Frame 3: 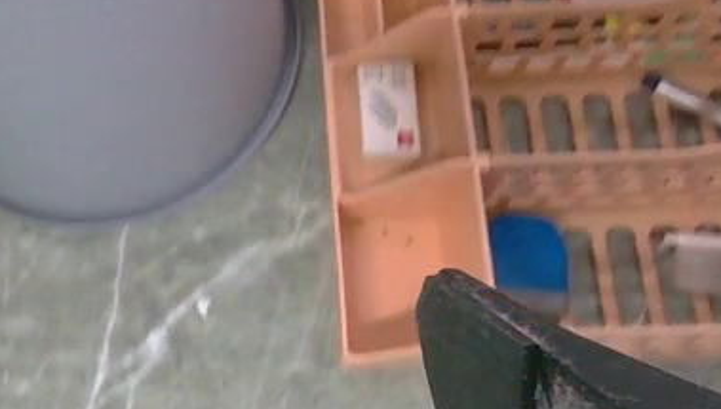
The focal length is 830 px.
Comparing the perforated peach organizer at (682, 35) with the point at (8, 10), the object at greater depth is the perforated peach organizer at (682, 35).
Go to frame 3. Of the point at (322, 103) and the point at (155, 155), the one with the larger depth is the point at (322, 103).
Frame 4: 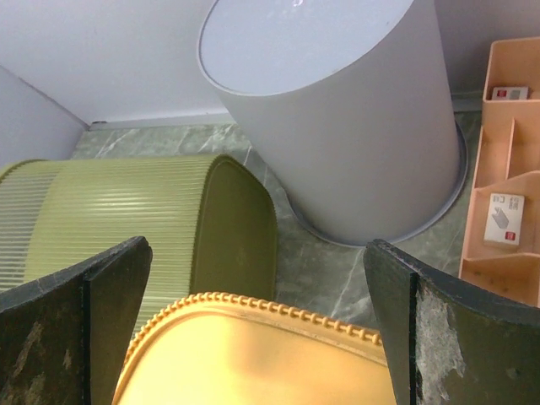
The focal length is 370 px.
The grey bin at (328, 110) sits 26.9 centimetres from the camera.
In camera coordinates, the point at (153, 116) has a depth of 78.8 centimetres.
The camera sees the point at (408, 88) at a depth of 28.2 centimetres.
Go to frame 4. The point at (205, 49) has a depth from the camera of 32.1 centimetres.
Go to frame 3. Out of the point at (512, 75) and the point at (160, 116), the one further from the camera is the point at (512, 75).
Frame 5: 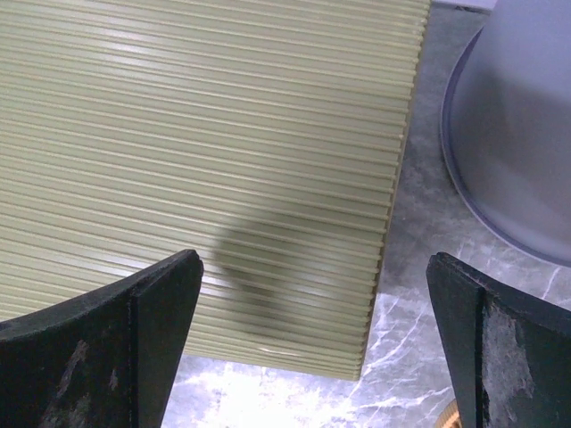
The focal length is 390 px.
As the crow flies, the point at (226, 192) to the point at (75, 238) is 7.2 centimetres.
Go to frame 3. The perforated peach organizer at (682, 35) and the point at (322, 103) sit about 19.4 centimetres from each other.
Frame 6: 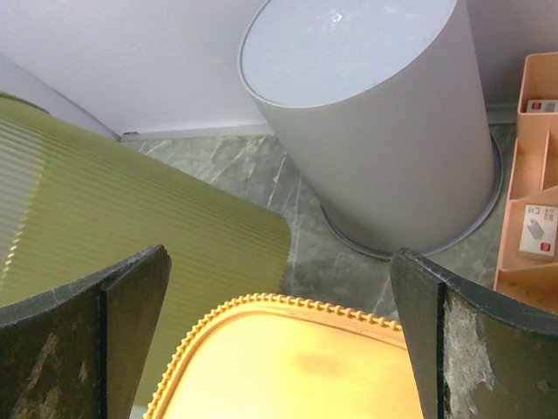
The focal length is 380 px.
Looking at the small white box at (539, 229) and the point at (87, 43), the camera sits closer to the small white box at (539, 229).
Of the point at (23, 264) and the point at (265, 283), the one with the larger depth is the point at (265, 283).
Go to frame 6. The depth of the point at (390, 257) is 47.5 centimetres.
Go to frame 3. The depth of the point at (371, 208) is 44.8 centimetres.
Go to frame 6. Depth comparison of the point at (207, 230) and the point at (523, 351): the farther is the point at (207, 230).
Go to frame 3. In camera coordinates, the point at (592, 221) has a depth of 48.3 centimetres.
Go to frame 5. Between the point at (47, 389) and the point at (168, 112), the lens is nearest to the point at (47, 389).
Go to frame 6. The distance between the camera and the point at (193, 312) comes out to 32.5 centimetres.
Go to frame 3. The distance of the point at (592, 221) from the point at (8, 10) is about 33.3 centimetres.
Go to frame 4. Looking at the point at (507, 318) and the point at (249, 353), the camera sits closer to the point at (507, 318).
